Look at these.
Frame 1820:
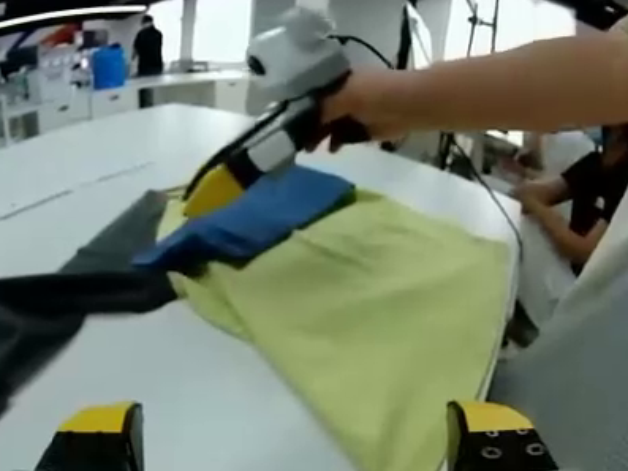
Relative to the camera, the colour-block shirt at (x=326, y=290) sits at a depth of 28.3 cm.
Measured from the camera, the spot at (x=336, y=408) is 18.0 cm away.
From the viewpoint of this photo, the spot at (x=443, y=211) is 48.3 cm away.
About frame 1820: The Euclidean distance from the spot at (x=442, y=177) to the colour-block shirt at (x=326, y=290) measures 46.5 cm.
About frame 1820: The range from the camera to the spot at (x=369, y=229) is 39.3 cm.
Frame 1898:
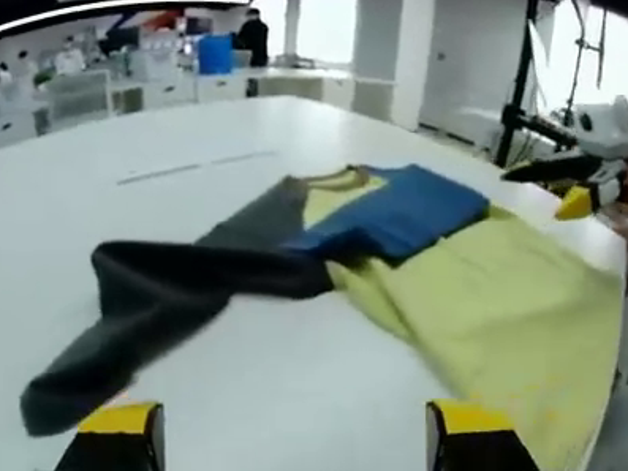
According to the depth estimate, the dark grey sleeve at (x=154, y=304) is 20.1 cm from the camera.
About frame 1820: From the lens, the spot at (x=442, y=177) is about 64.0 cm away.
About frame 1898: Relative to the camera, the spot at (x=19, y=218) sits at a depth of 31.1 cm.
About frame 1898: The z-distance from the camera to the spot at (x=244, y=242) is 29.9 cm.
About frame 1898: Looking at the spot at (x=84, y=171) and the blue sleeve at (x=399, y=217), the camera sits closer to the blue sleeve at (x=399, y=217).
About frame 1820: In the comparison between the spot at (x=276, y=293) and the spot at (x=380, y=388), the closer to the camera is the spot at (x=380, y=388).
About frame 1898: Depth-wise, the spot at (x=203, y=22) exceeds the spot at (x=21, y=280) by 401.3 cm.
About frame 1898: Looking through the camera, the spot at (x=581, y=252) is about 37.3 cm away.
